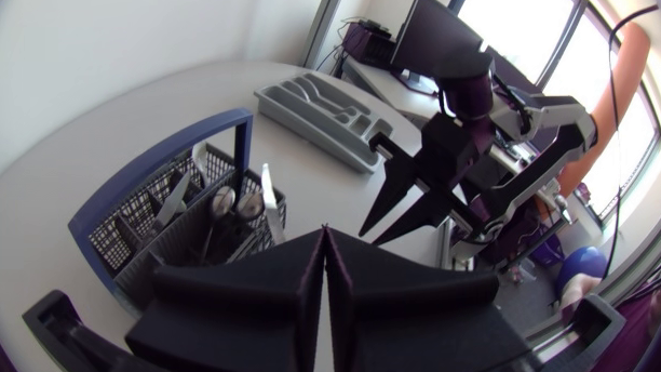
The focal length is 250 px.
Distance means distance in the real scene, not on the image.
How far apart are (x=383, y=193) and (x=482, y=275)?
21.0 cm

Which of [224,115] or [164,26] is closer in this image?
[224,115]

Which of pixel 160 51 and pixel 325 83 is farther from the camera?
pixel 325 83

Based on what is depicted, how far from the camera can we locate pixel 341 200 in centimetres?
49.9

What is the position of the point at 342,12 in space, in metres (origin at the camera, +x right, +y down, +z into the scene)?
(0.097, -1.230, 1.429)

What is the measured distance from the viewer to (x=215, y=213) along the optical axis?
0.260m

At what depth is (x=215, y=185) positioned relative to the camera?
0.878 feet

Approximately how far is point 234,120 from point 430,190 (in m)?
0.204

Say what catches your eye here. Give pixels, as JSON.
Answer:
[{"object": "grey organizer", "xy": [312, 106]}]

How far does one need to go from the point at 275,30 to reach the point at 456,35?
3.435ft

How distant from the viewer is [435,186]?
0.231 metres

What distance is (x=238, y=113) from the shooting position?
0.736 feet

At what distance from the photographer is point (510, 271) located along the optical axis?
63.40 inches

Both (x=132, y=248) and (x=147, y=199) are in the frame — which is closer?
(x=132, y=248)

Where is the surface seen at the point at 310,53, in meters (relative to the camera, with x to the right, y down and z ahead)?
(-0.082, -0.552, 0.917)

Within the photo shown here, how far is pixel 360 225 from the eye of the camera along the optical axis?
471 millimetres

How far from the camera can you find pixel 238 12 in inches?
26.71

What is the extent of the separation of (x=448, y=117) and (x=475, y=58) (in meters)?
0.078
